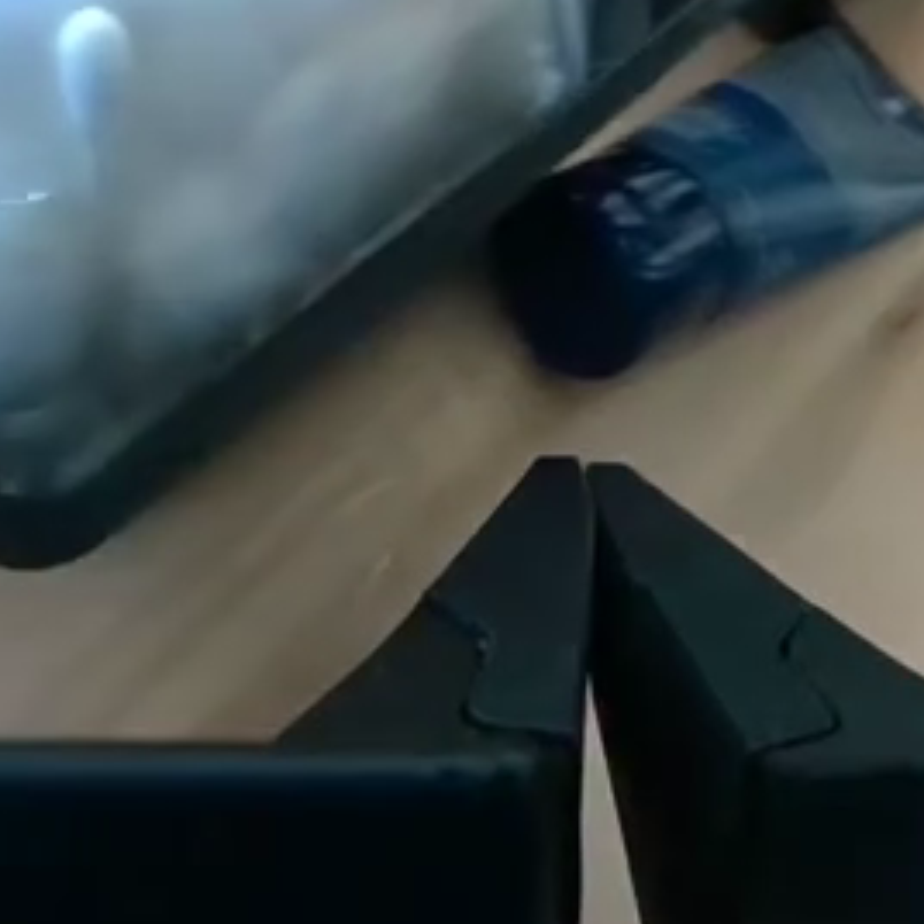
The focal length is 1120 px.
Q1. To spot the dark blue tube near the beginning of an edge-to-edge sweep of the photo, should the sweep begin at the left or right edge?
a: left
b: right
A1. b

Q2. If the dark blue tube were shoved to the left across the picture, would it head toward the edge or the middle?
a: the edge
b: the middle
A2. b

